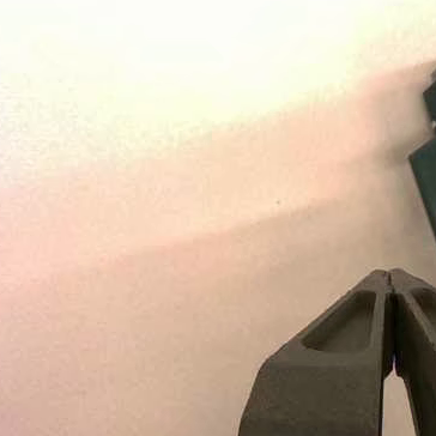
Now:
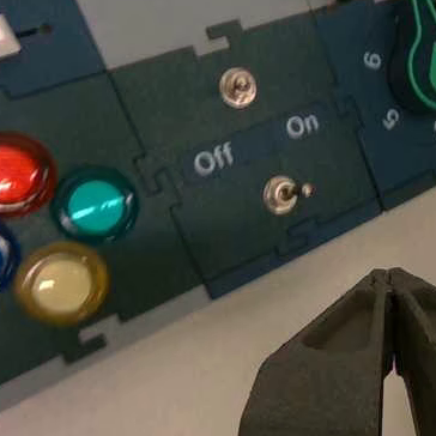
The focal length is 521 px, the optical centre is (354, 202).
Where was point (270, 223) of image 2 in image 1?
out of view
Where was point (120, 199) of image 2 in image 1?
out of view
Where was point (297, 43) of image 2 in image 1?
out of view
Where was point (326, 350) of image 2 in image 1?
on the gripper
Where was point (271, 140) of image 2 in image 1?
out of view
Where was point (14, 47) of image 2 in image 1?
out of view
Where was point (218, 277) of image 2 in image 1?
out of view
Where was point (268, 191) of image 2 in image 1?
out of view
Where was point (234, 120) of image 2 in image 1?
out of view
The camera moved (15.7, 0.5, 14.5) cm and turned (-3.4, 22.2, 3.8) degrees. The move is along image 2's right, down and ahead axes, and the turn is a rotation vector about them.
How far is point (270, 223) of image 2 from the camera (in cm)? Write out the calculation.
In image 1: out of view, so can't triangulate
Depth by eye: about 24.7 cm
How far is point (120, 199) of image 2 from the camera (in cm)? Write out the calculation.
In image 1: out of view, so can't triangulate
Depth by eye: about 20.8 cm
